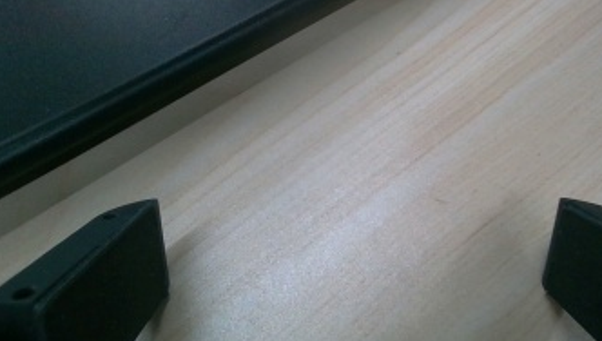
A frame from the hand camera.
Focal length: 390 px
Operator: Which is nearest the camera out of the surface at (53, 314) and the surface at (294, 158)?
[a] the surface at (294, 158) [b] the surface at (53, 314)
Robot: [b] the surface at (53, 314)
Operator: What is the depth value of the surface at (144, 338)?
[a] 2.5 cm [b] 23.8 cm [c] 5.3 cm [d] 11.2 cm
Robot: [d] 11.2 cm
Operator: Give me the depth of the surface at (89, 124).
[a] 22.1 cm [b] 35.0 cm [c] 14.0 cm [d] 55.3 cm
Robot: [c] 14.0 cm
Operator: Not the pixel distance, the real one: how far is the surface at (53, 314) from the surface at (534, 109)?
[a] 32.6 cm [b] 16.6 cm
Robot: [b] 16.6 cm
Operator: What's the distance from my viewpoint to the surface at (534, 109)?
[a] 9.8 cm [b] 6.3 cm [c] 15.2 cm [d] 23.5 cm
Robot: [c] 15.2 cm
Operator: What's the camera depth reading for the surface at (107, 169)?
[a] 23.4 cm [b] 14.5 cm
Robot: [b] 14.5 cm
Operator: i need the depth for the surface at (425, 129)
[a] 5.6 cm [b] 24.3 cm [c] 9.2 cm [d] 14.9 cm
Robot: [d] 14.9 cm
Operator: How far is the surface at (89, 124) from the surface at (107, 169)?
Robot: 1.7 cm.
